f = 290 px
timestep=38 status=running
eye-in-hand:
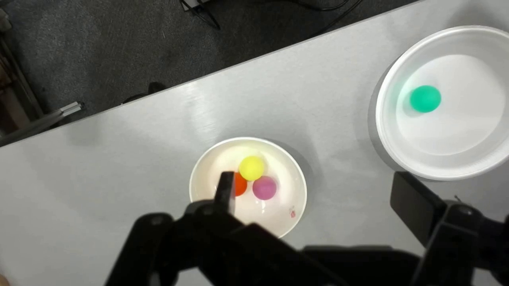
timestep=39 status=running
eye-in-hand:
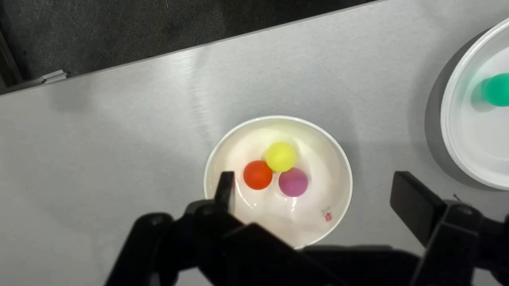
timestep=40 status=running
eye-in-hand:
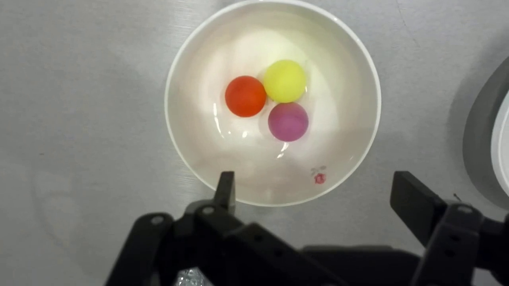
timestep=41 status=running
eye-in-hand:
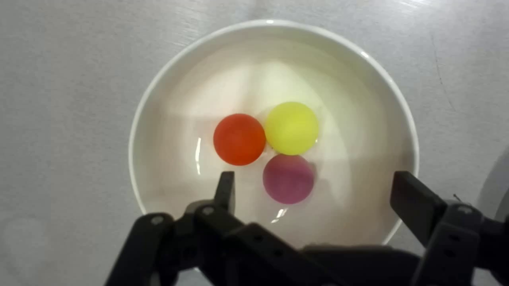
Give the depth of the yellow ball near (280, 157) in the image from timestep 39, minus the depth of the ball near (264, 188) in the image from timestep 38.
-9 centimetres
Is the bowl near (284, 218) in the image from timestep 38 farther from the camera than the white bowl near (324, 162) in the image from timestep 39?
yep
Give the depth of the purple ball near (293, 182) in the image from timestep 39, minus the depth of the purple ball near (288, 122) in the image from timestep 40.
10 centimetres
